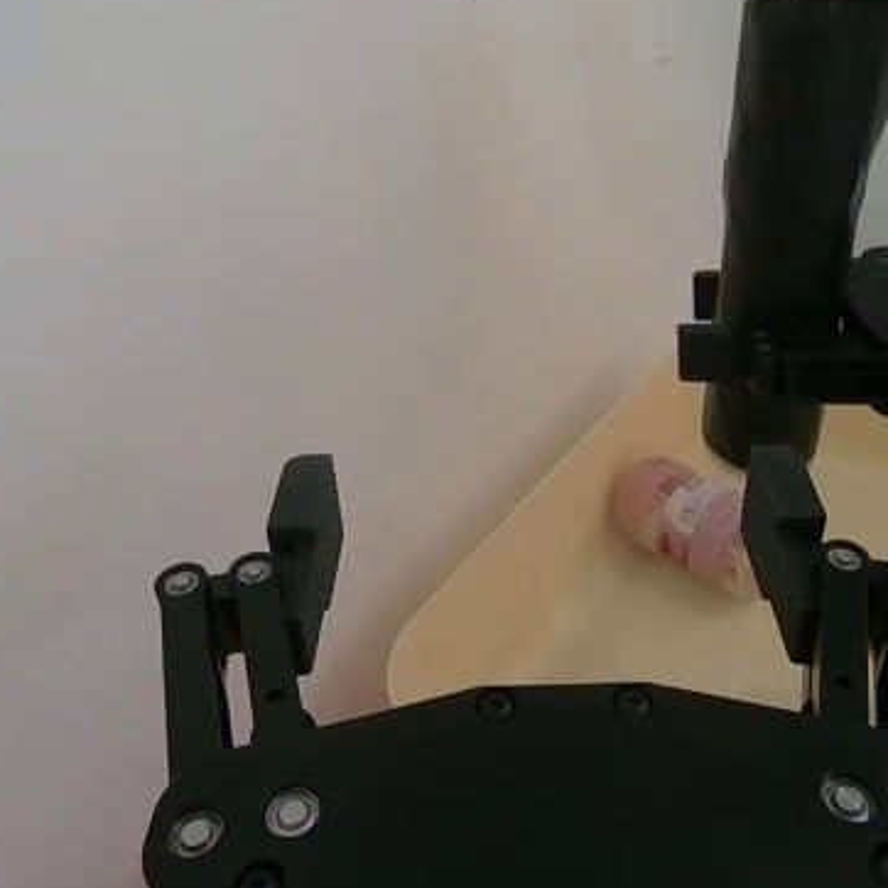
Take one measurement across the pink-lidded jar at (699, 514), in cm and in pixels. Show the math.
Real span: about 4.7 cm
Opposite edges: (674, 563), (716, 482)
Apparent span = sqrt((716 - 674)^2 + (563 - 482)^2) = 91 px
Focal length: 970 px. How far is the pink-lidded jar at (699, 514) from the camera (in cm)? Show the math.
Depth = focal length * real span / apparent span = 970 * 4.7 / 91 = 50.1 cm
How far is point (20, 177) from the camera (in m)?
0.226
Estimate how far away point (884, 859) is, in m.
0.099
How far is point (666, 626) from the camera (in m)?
0.475
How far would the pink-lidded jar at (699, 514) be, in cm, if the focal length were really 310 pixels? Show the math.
Depth = focal length * real span / apparent span = 310 * 4.7 / 91 = 16.0 cm
